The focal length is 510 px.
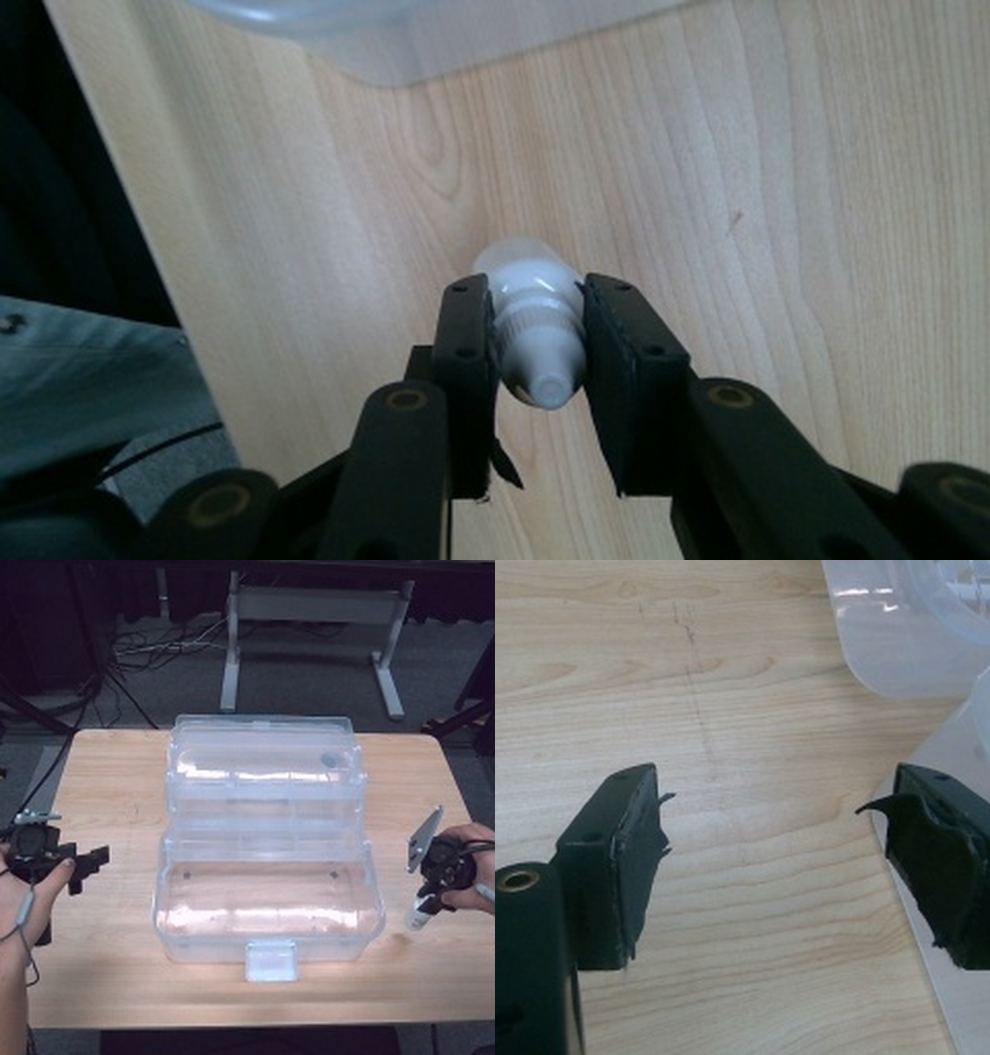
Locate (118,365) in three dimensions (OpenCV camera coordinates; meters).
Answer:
(-0.235, 0.054, 0.315)

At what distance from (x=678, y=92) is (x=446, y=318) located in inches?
5.56

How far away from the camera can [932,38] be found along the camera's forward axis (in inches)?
7.08

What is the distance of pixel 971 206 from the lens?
192 mm

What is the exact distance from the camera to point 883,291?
0.199 meters

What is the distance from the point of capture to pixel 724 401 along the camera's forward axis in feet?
0.226

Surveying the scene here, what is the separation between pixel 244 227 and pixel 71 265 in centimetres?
13.2

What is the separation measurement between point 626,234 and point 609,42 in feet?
0.226

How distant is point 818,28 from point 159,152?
0.242m

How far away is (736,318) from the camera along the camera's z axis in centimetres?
20.0

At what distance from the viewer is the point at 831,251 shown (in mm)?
195

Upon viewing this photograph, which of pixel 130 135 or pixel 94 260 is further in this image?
pixel 94 260

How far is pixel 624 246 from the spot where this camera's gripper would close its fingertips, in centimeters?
9.4

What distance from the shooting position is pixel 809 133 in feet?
0.611

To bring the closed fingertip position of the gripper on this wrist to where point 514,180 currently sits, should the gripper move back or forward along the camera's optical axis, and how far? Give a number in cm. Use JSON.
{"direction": "forward", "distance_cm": 7.7}

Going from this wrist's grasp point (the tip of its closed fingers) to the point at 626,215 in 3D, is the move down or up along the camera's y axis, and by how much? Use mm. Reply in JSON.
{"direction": "up", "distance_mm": 31}

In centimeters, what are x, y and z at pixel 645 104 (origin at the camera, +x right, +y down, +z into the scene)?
(5.5, -6.4, 18.4)

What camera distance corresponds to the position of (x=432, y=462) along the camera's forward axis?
0.058 meters

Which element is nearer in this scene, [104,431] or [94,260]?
[94,260]

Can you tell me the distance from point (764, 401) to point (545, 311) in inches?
1.65

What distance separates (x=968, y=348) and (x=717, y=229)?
0.117 metres

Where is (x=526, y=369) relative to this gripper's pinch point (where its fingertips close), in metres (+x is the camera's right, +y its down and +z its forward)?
(-0.003, 0.009, -0.023)

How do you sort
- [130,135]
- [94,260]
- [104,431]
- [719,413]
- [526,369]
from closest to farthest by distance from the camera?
1. [719,413]
2. [526,369]
3. [130,135]
4. [94,260]
5. [104,431]

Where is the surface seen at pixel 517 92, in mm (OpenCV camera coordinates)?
(8, -68, 183)

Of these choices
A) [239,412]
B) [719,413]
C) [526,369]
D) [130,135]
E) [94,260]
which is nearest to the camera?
[719,413]

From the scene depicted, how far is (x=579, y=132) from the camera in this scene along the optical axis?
18.6 centimetres
